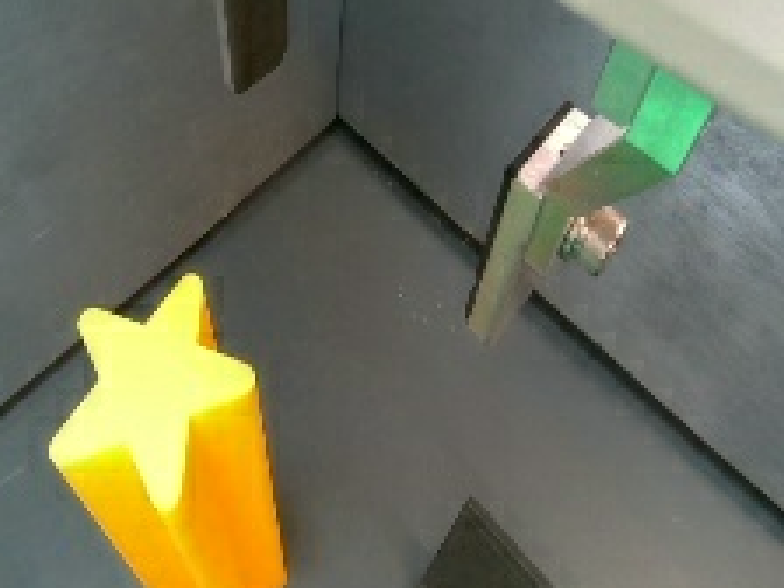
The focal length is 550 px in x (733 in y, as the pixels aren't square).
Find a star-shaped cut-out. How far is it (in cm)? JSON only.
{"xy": [166, 453], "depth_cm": 13.8}
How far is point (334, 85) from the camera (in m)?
0.402
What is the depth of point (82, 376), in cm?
31.9
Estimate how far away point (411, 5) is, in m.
0.324
